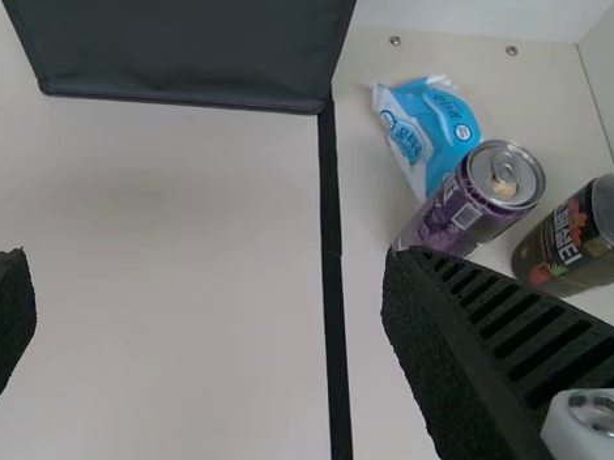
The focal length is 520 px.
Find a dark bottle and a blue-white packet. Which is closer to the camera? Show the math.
Dark bottle: at (600, 237), depth ≈ 36.9 cm
Blue-white packet: at (431, 126), depth ≈ 46.9 cm
Comparison: 36.9 < 46.9
Closer to the camera: dark bottle
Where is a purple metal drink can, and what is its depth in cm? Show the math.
Pixel: (495, 184)
Endpoints: (443, 181), (497, 235)
Size in pixels = sqrt((497 - 443)^2 + (235 - 181)^2) = 76 px
Physical size ≈ 5.2 cm
Distance from the camera = focal length * physical size / size in pixels = 520 * 5.2 / 76 = 35.6 cm
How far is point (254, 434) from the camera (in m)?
0.404
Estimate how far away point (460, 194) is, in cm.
35.0
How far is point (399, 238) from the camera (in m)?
0.470
